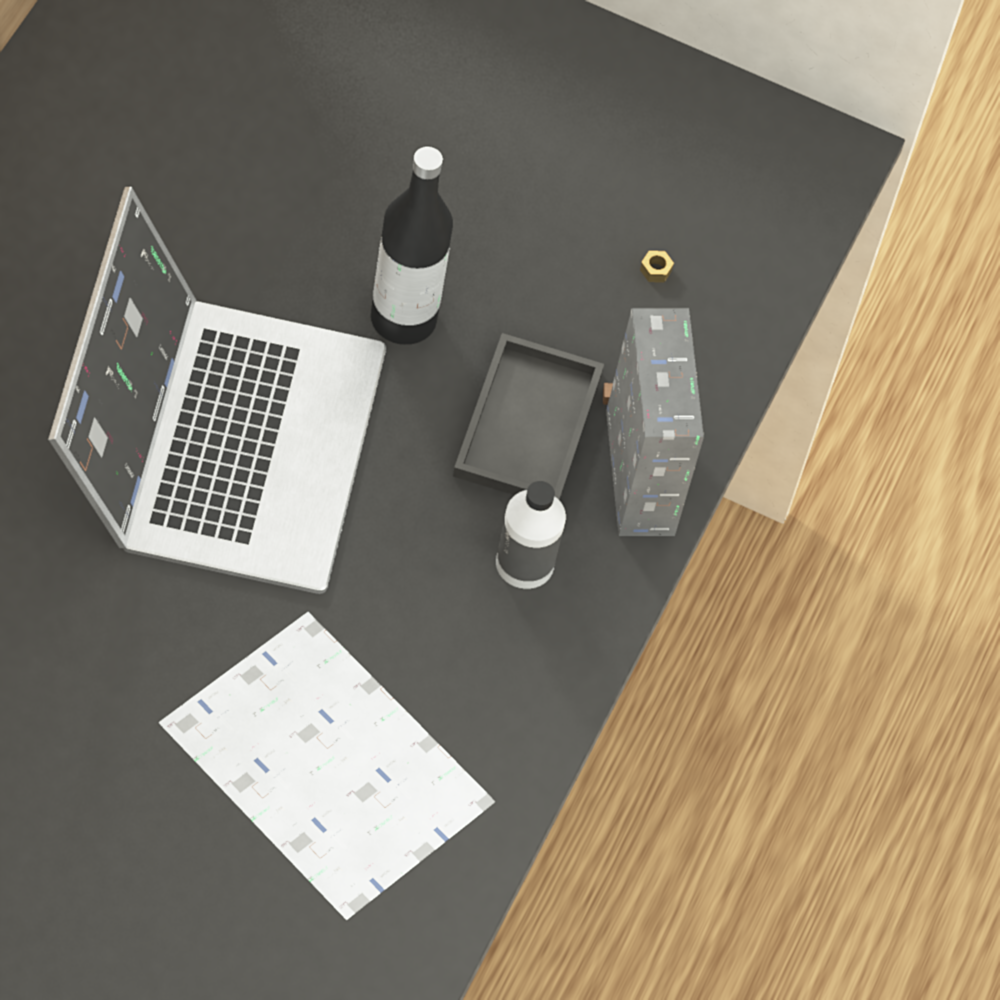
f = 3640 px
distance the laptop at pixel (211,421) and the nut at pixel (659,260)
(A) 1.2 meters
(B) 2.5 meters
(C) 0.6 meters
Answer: (C) 0.6 meters
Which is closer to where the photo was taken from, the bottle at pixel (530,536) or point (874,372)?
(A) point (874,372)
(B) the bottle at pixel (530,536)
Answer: (B) the bottle at pixel (530,536)
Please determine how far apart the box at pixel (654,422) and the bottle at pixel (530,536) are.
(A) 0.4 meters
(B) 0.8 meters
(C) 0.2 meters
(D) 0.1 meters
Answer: (C) 0.2 meters
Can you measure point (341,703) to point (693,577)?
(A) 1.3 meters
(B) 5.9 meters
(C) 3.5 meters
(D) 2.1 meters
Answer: (A) 1.3 meters
